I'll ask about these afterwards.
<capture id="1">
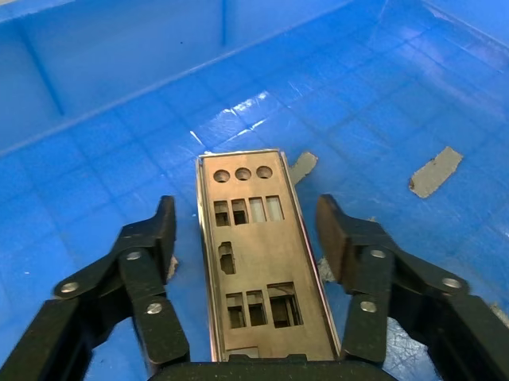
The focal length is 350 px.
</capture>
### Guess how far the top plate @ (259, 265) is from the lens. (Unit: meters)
Around 0.160 m.

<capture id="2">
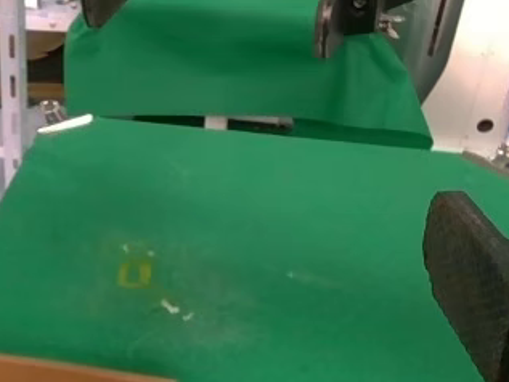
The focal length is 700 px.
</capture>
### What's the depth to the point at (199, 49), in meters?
Around 1.324 m.

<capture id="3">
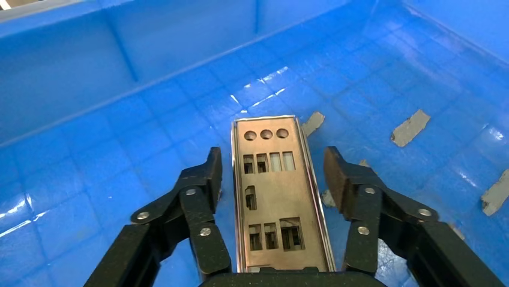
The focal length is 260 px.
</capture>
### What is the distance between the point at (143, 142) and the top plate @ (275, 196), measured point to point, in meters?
Around 0.124 m.

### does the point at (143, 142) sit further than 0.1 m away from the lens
Yes.

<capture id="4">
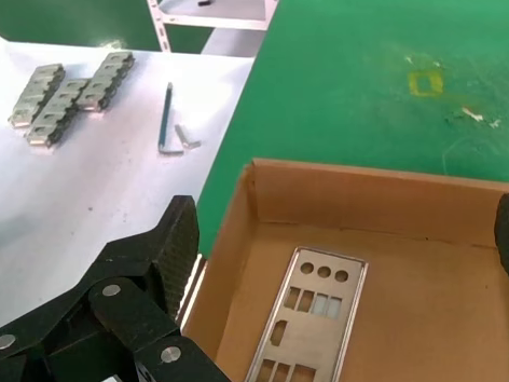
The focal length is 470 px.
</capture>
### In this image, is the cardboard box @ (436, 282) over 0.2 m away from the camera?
Yes.

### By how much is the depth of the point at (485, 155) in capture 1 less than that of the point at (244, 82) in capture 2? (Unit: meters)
1.126 m.

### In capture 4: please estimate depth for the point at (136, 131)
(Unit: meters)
Around 0.574 m.

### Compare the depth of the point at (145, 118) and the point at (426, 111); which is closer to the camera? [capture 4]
The point at (426, 111).

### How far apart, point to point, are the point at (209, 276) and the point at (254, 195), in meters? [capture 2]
Around 0.145 m.

